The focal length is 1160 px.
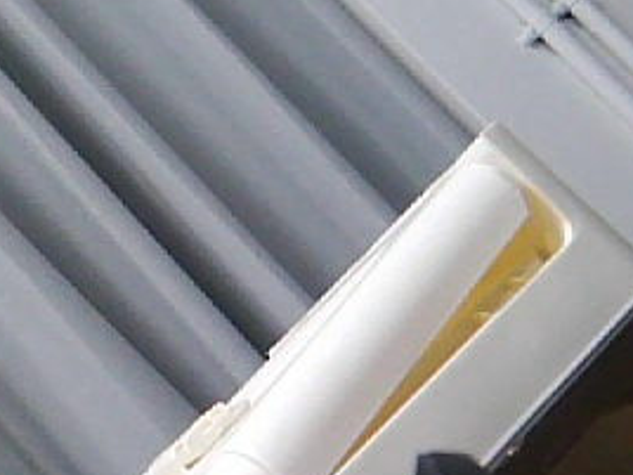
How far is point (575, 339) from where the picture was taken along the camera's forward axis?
1.186 ft

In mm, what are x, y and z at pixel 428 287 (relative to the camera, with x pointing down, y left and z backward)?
(15, -33, -357)

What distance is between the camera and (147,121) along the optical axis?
978 millimetres

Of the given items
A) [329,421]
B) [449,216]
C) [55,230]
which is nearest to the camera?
[329,421]

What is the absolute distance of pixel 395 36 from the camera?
1.08 meters

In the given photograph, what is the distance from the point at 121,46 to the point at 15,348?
30.3cm

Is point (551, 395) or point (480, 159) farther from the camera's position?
point (480, 159)

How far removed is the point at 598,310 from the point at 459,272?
1.73 inches

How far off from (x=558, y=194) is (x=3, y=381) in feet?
1.83

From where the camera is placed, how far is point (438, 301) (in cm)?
35.5

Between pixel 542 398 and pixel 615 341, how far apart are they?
3.0cm

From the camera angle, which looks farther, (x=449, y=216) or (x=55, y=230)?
(x=55, y=230)

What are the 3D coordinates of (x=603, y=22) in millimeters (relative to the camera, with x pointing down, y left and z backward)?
(-201, -264, -1123)

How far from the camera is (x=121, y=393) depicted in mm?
828

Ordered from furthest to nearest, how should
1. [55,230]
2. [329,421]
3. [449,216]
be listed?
[55,230] → [449,216] → [329,421]

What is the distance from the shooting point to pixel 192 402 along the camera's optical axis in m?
0.88

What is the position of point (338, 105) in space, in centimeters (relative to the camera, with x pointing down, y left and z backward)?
(-11.9, -2.0, -105.2)

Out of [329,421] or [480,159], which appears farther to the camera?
[480,159]

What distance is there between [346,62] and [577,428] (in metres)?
0.75

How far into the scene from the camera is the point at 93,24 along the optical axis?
1.00m

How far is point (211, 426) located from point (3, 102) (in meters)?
0.58

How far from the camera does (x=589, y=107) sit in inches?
43.70

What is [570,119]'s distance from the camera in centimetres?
110.2
